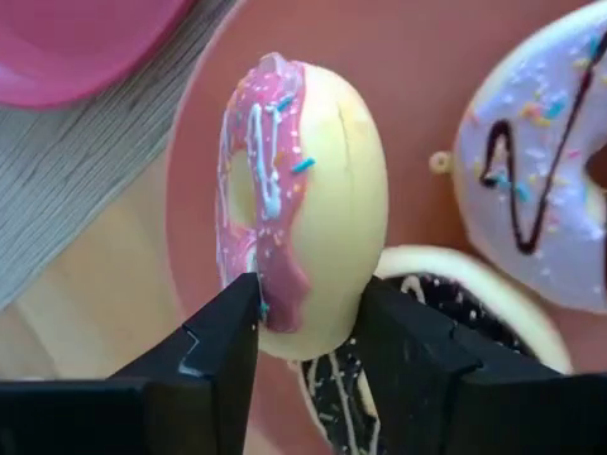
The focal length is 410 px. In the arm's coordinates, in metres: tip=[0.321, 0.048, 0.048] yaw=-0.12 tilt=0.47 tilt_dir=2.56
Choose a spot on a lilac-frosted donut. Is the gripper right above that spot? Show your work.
Lilac-frosted donut: pixel (581, 190)
Going straight down, the gripper lands at: (316, 297)
Error right in the picture ≈ 0.062 m
Error up in the picture ≈ 0.029 m
Picture right, in the arm's axes = (cos(yaw), sin(yaw)) = (cos(-0.12), sin(-0.12)) = (0.993, -0.120)
Picture up, in the arm's axes = (-sin(yaw), cos(yaw)) = (0.120, 0.993)
Move = error right × picture right + error up × picture up = 0.062 × (0.993, -0.120) + 0.029 × (0.120, 0.993) = (0.065, 0.021) m
Goal = tip + move = (0.321, 0.048) + (0.065, 0.021) = (0.386, 0.069) m
Distance to move = √(0.065² + 0.021²) = 0.068 m
Lined up (within 0.02 m)? 0.068 ≥ 0.02, so no
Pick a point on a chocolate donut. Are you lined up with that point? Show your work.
Chocolate donut: pixel (454, 301)
Going straight down, the gripper lands at: (316, 297)
Error right in the picture ≈ 0.034 m
Error up in the picture ≈ -0.003 m
Picture right, in the arm's axes = (cos(yaw), sin(yaw)) = (cos(-0.12), sin(-0.12)) = (0.993, -0.120)
Picture up, in the arm's axes = (-sin(yaw), cos(yaw)) = (0.120, 0.993)
Move = error right × picture right + error up × picture up = 0.034 × (0.993, -0.120) + (-0.003) × (0.120, 0.993) = (0.033, -0.007) m
Goal = tip + move = (0.321, 0.048) + (0.033, -0.007) = (0.354, 0.041) m
Distance to move = √(0.033² + (-0.007)²) = 0.034 m
Lined up (within 0.02 m)? 0.034 ≥ 0.02, so no
